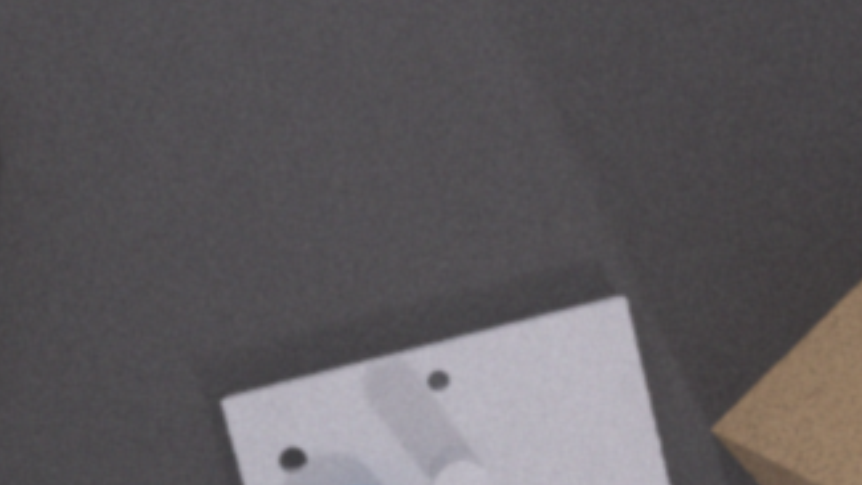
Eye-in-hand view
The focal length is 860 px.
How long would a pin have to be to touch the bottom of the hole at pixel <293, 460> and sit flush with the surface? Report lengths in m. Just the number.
0.009
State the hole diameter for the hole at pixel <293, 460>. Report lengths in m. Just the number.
0.009
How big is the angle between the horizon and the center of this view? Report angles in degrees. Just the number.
86
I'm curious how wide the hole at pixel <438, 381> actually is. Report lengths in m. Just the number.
0.008
